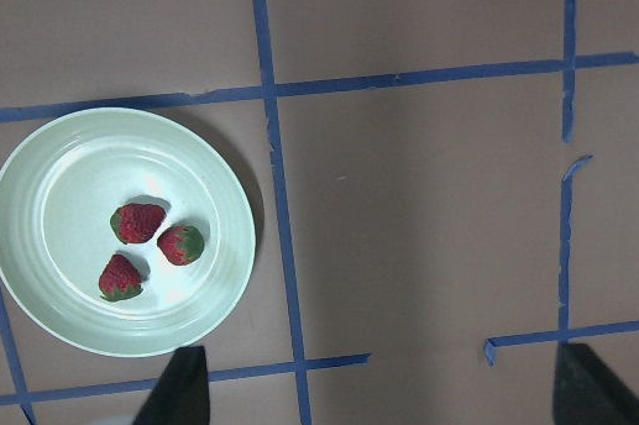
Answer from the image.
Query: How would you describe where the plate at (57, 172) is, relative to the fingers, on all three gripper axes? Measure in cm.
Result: It's 23.2 centimeters left, 1.5 centimeters up and 28.3 centimeters forward.
